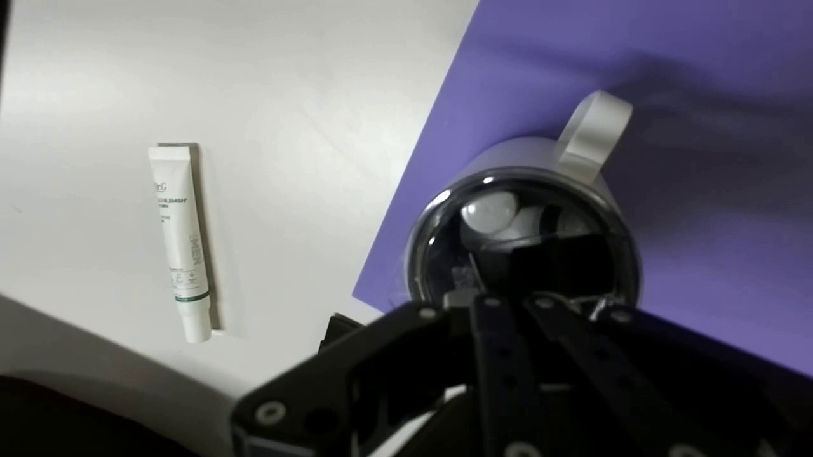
Q: How long do you think the white tube is, in centimetres? Round it.
A: Roughly 14cm
Q: The white tube or the purple sheet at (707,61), farther from camera?
A: The white tube
